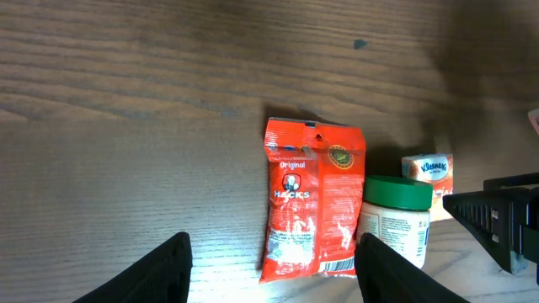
### Is it false or true that the green lid lies on the side of the red foil snack pouch opposite the left?
true

### Numbering the items starting from the image's left edge, which gets number 1, the green lid or the red foil snack pouch?
the red foil snack pouch

